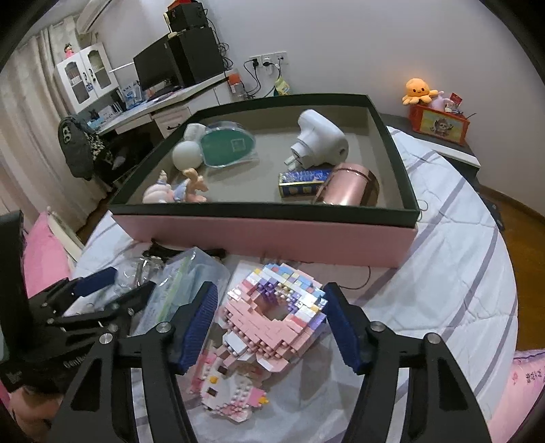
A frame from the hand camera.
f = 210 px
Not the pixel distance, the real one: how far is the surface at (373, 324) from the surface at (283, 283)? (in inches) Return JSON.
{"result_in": 1.9}

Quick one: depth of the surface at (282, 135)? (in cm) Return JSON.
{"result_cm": 28.3}

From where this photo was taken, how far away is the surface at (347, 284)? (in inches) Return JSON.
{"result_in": 5.4}

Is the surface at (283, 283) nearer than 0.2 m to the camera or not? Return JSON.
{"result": true}

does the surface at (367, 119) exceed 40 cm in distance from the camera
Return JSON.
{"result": false}

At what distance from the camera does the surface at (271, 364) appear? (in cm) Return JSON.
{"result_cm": 8.2}

